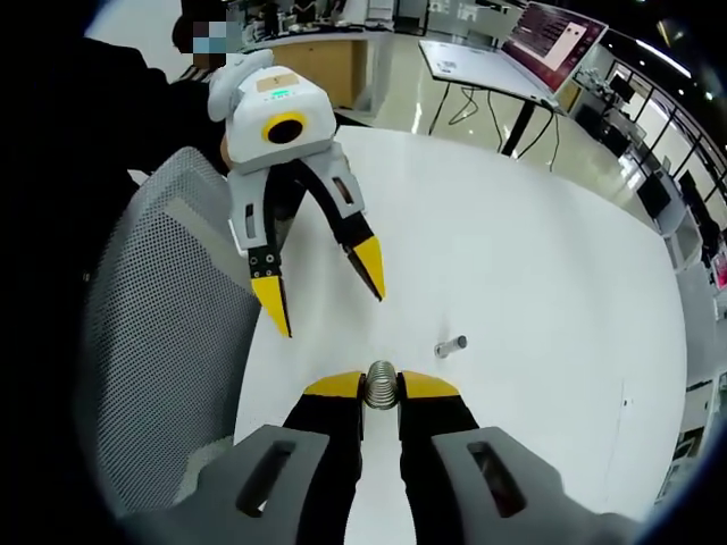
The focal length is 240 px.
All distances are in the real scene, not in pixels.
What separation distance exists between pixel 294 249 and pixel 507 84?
0.47m

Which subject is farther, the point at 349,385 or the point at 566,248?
the point at 566,248

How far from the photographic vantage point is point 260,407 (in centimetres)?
20.3

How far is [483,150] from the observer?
1.341 feet

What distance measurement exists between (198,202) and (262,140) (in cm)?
12.7

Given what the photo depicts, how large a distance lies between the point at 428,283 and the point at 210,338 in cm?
25.9

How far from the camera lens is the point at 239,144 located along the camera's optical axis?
0.12m

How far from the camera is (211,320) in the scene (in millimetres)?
217

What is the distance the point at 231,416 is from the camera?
0.777 feet

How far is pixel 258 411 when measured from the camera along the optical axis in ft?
0.66

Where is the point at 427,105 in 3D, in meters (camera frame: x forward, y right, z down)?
(1.970, 0.551, -1.651)

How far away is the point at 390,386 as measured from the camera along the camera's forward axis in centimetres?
10.6

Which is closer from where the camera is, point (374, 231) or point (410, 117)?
point (374, 231)

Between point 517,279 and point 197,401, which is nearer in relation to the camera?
point 197,401

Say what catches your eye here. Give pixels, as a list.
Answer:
- mesh chair (158, 340)

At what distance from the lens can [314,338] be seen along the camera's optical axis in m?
0.24

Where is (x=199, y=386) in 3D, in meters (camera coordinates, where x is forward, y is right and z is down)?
(0.189, -0.190, 0.129)

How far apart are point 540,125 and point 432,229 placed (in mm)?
3230
